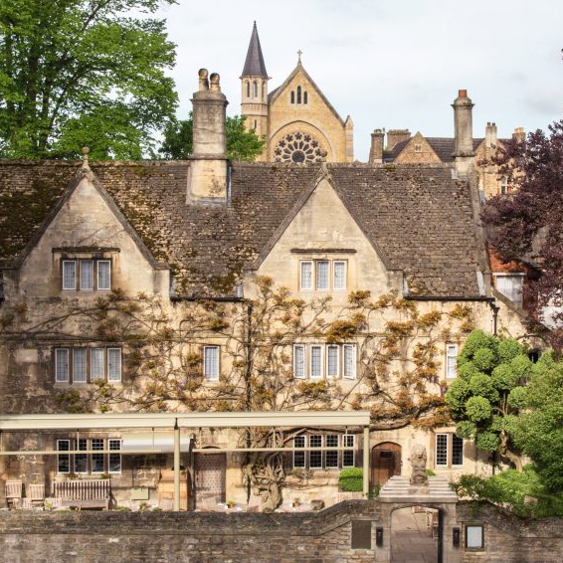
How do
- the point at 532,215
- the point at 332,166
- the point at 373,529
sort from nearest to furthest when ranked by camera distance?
the point at 373,529, the point at 532,215, the point at 332,166

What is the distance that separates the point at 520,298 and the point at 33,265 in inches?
655

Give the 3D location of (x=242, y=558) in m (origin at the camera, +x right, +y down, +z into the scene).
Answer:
(-0.95, 6.70, 24.31)

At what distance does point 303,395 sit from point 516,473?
24.3ft

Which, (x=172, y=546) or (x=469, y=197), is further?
(x=469, y=197)

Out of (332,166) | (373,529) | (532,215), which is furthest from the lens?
(332,166)

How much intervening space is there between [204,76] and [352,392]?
12.7 meters

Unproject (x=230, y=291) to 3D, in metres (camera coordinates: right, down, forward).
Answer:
(-1.73, 0.35, 33.83)

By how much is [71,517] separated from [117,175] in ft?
51.2

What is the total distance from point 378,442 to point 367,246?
663 centimetres

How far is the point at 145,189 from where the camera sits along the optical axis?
36496mm

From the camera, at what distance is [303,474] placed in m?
33.7

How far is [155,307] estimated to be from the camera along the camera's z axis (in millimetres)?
33665

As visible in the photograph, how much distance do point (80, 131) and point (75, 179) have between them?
8701 mm

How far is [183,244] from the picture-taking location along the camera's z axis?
115ft

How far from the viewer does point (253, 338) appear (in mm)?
33819

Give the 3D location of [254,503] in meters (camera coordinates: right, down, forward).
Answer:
(-0.90, 7.33, 33.12)

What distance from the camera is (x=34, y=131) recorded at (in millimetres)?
42404

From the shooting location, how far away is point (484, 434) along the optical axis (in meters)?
31.8

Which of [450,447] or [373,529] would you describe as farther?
[450,447]

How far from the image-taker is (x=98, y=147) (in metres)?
42.4

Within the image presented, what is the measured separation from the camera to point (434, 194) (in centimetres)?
3682

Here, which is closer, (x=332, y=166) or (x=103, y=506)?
(x=103, y=506)
